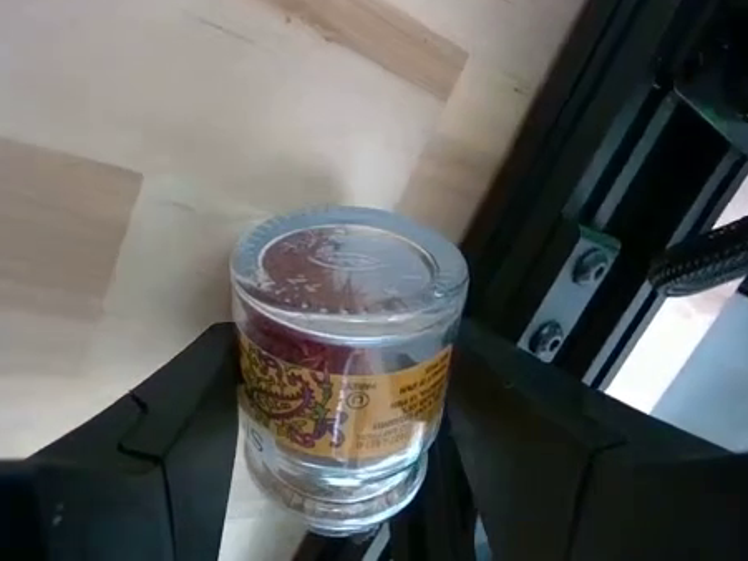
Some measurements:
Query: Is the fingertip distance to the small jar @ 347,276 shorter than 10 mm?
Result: No
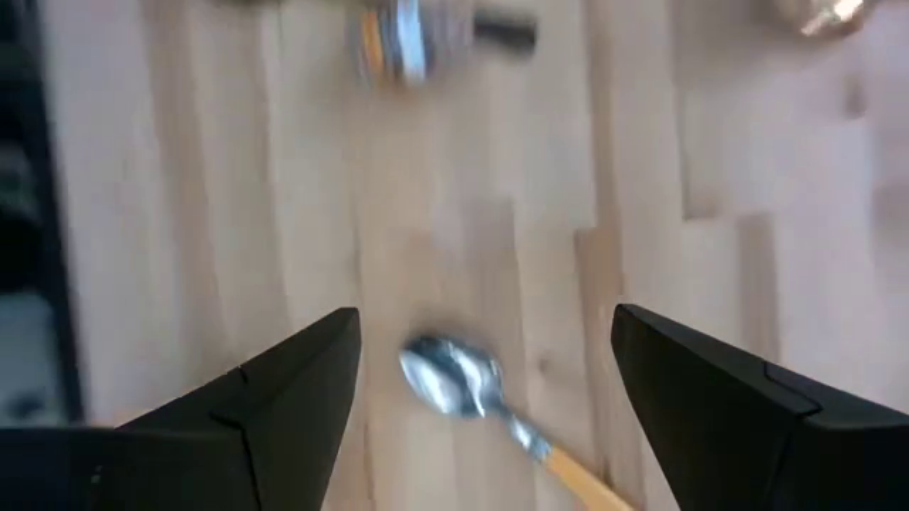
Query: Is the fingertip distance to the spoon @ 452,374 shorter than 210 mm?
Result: Yes
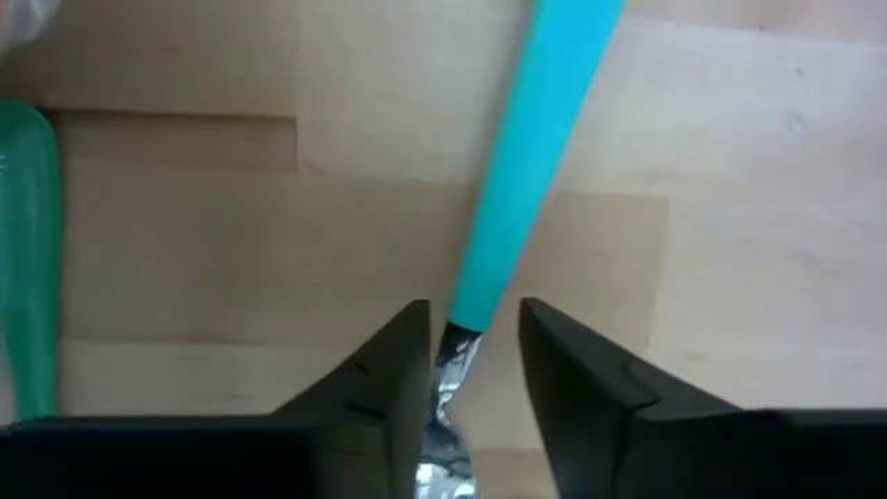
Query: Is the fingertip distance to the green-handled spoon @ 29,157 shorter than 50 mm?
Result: No
